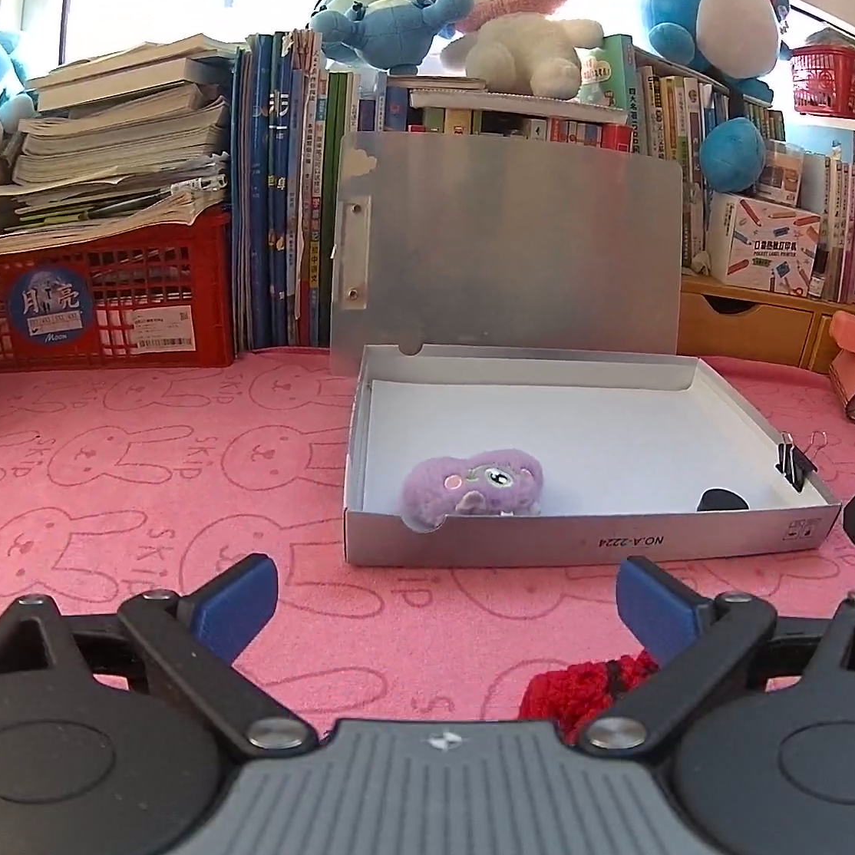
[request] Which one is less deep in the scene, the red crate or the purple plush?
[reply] purple plush
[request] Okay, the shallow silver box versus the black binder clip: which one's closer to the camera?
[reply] shallow silver box
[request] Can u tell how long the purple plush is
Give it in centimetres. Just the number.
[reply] 8.3
